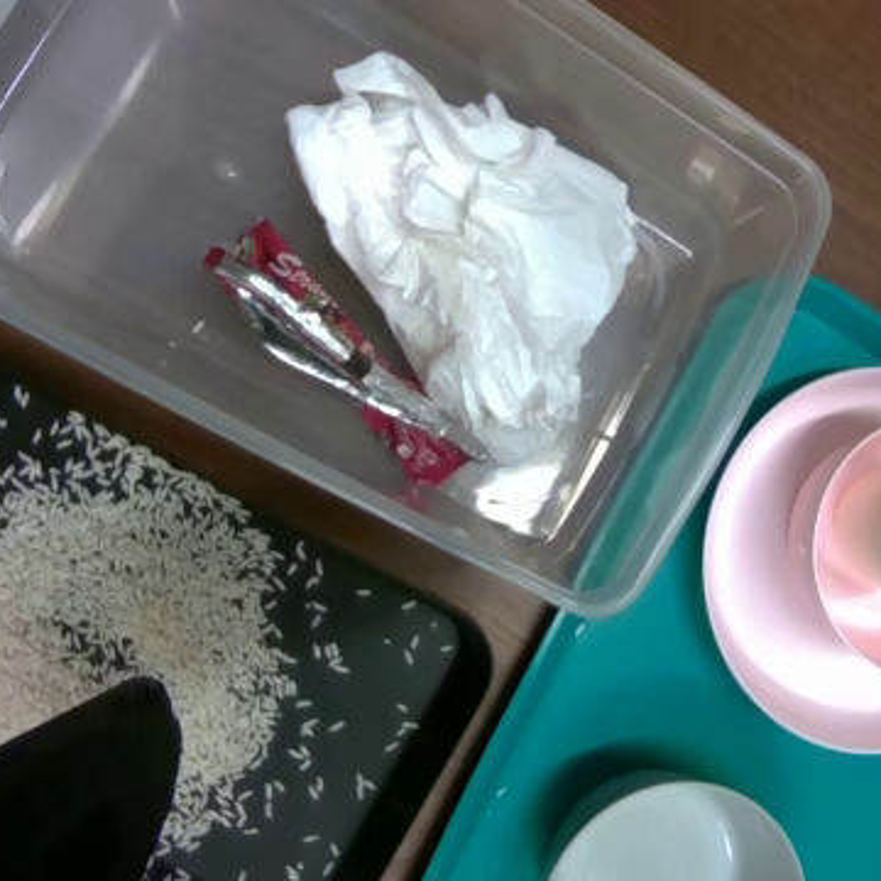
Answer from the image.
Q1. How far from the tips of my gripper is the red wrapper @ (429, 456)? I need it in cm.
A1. The gap is 25.6 centimeters.

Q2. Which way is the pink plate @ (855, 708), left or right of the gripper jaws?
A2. Right, judging by the image.

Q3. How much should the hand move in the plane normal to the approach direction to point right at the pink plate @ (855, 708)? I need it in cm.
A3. The in-plane displacement from the gripper axis to the pink plate @ (855, 708) amounts to 14.6 centimeters to the right and 22.0 centimeters down.

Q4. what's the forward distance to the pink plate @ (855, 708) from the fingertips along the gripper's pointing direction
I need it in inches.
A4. Close to 8.9 inches.

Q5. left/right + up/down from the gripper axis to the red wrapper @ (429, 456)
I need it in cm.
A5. The gripper should go 5.7 centimeters to the left and 8.4 centimeters down.

